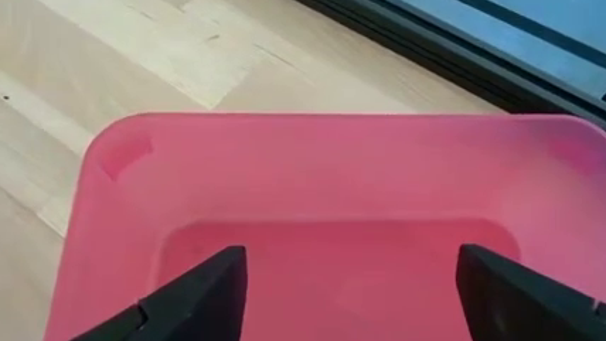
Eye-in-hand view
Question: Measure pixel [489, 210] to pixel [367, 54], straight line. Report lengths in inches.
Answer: Around 4.6 in, point to point.

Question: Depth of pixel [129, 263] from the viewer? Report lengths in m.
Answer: Its depth is about 0.178 m.

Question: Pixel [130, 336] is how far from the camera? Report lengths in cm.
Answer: About 6.4 cm.

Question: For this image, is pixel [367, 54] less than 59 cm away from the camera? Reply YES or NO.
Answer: YES.

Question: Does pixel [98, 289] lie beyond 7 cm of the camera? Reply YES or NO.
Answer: YES.

